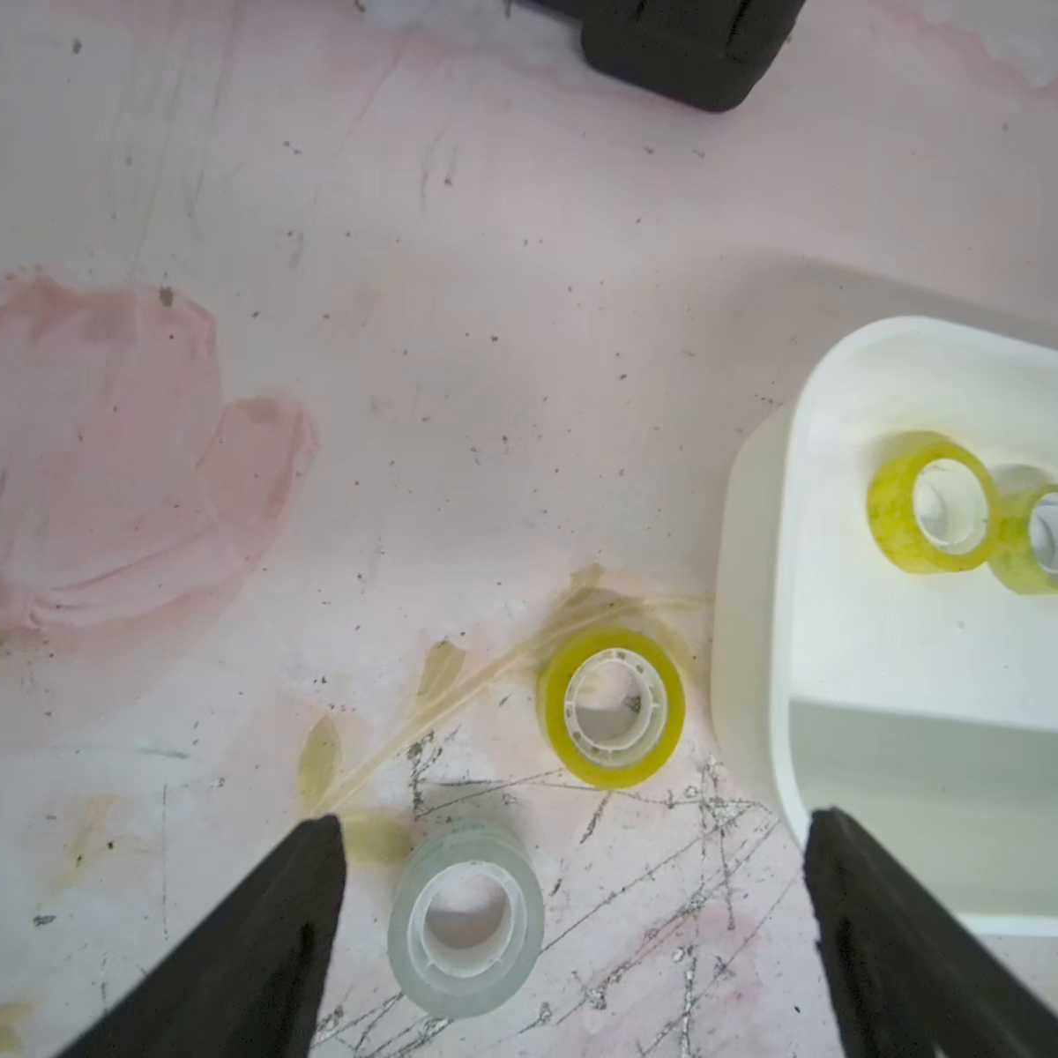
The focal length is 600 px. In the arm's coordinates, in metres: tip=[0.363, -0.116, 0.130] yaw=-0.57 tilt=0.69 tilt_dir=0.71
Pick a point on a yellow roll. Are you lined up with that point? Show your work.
Yellow roll: at (613, 709)
Spot straight below the gripper: (501, 738)
Gap right in the picture ≈ 0.040 m
Gap up in the picture ≈ 0.009 m
Picture right, in the arm's axes = (cos(yaw), sin(yaw)) = (cos(-0.57), sin(-0.57)) = (0.842, -0.540)
Picture up, in the arm's axes = (-sin(yaw), cos(yaw)) = (0.540, 0.842)
Move = gap right × picture right + gap up × picture up = 0.040 × (0.842, -0.540) + 0.009 × (0.540, 0.842) = (0.039, -0.014) m
Target = tip + move = (0.363, -0.116) + (0.039, -0.014) = (0.402, -0.130) m
Distance to move = √(0.039² + (-0.014)²) = 0.041 m
Lined up (within 0.02 m)? 0.041 ≥ 0.02, so no
